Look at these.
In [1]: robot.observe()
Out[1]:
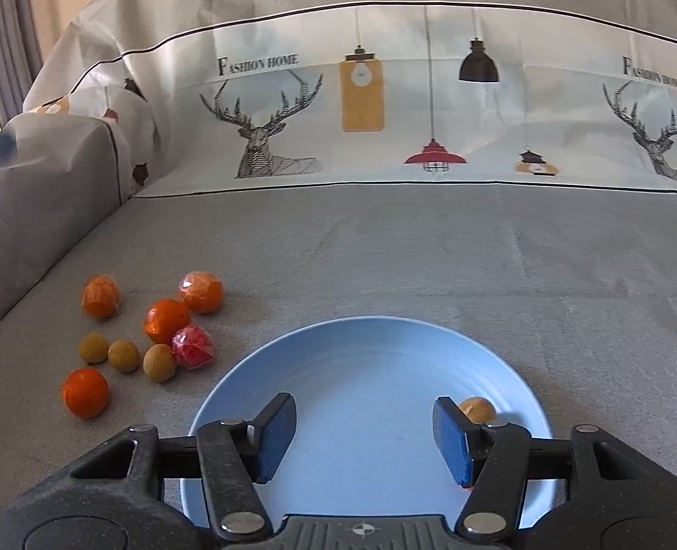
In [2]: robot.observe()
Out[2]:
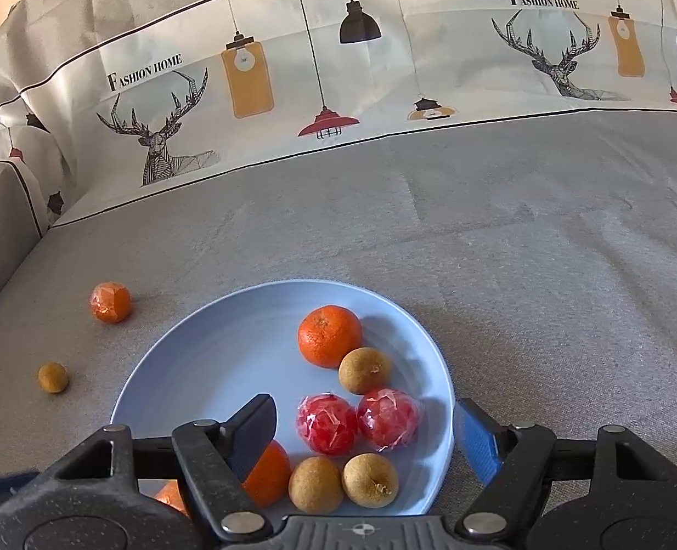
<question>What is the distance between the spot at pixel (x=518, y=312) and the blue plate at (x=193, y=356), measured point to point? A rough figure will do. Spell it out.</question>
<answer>Twenty-one centimetres.</answer>
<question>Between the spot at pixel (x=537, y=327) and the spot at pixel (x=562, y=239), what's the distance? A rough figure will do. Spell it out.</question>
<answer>Nine centimetres.</answer>
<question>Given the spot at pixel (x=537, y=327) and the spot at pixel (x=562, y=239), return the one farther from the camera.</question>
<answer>The spot at pixel (x=562, y=239).</answer>
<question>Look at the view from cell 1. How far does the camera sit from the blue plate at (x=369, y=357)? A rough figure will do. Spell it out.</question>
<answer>Twenty-six centimetres.</answer>
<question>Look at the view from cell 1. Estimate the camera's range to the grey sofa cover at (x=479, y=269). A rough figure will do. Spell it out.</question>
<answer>Thirty-four centimetres.</answer>
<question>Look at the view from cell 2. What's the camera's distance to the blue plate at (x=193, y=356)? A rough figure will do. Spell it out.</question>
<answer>Twenty-six centimetres.</answer>
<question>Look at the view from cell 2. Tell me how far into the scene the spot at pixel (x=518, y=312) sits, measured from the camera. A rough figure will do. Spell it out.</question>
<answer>Twenty-five centimetres.</answer>
